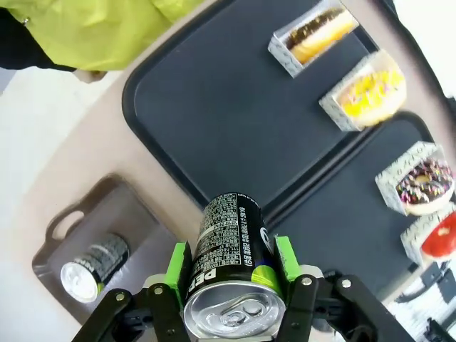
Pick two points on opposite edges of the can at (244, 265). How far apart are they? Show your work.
Real size ≈ 4.0 cm
Endpoints: (193, 265), (273, 265)
Size in the image = 273 − 193 = 80 px
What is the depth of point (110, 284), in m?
0.372
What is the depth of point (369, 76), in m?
0.272
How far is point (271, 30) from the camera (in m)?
0.300
